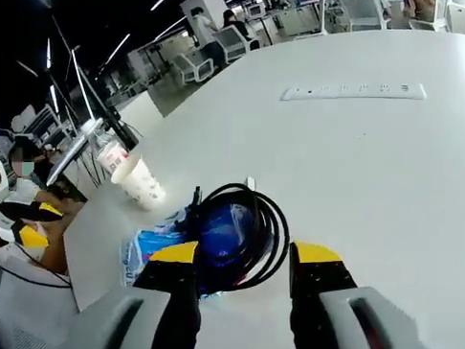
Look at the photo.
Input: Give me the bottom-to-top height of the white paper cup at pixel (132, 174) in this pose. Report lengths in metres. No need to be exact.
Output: Roughly 0.08 m
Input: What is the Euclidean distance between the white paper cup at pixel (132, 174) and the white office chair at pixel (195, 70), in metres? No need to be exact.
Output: Roughly 2.83 m
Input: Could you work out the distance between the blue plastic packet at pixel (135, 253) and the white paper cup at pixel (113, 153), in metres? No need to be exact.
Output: Roughly 0.19 m
